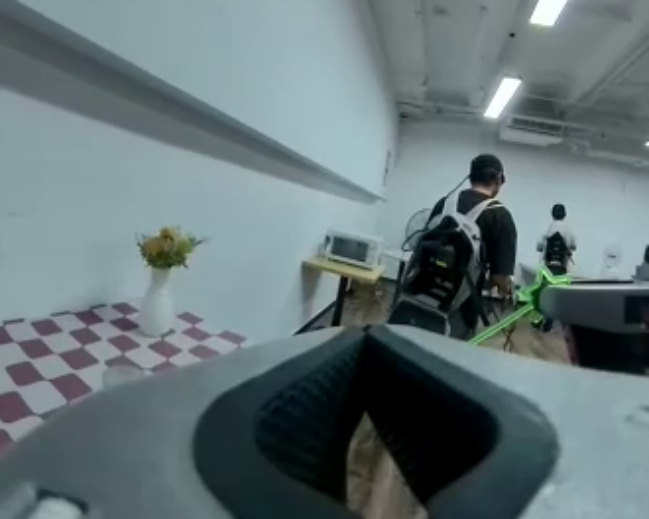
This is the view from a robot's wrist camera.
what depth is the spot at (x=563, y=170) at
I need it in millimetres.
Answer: 3744
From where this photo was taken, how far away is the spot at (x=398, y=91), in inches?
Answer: 144.9
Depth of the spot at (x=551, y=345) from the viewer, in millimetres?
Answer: 3100
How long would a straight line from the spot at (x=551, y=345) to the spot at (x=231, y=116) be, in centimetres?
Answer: 410.3
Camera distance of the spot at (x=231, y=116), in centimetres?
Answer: 102.2
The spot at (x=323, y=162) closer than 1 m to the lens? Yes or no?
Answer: no
